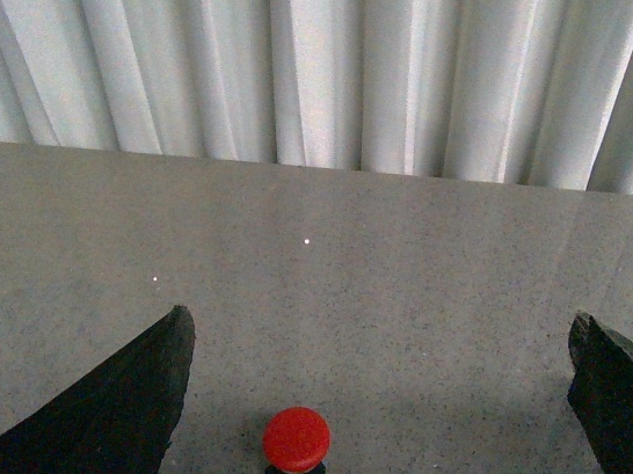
[request] Find the red button. Give the pixel, then the depth in centimeters. Return JSON.
[reply] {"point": [296, 446], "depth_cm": 25.3}
